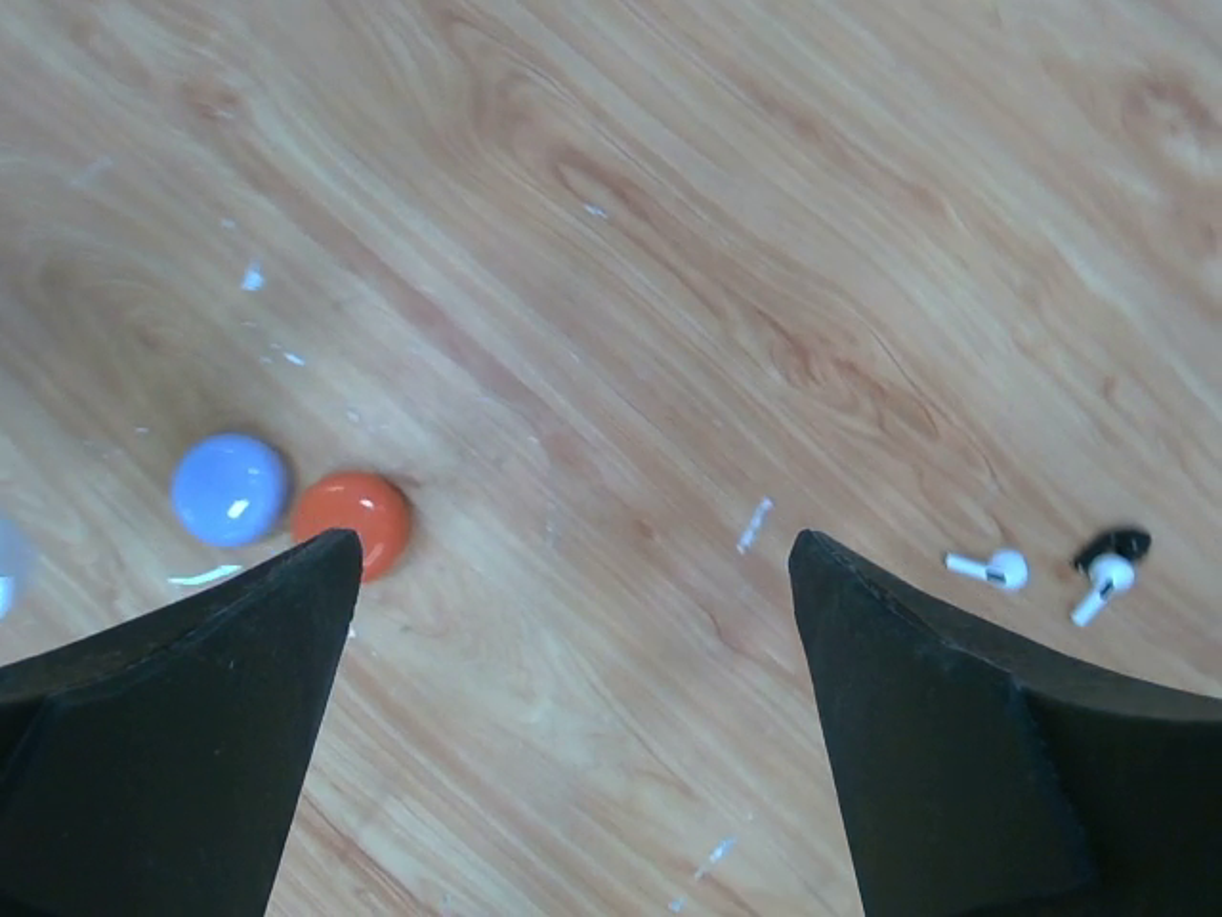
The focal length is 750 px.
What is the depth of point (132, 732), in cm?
7.9
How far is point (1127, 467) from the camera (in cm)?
32.0
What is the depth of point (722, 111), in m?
0.331
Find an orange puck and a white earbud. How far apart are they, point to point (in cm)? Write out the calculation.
Orange puck: at (358, 501), depth ≈ 31.4 cm
White earbud: at (1003, 572), depth ≈ 31.5 cm
Offset across the image ≈ 27.6 cm
Depth offset = 31.5 - 31.4 = 0.1 cm
Straight-line distance = sqrt(offset across the image^2 + depth offset^2) = sqrt(27.6^2 + 0.1^2) = 27.6 cm
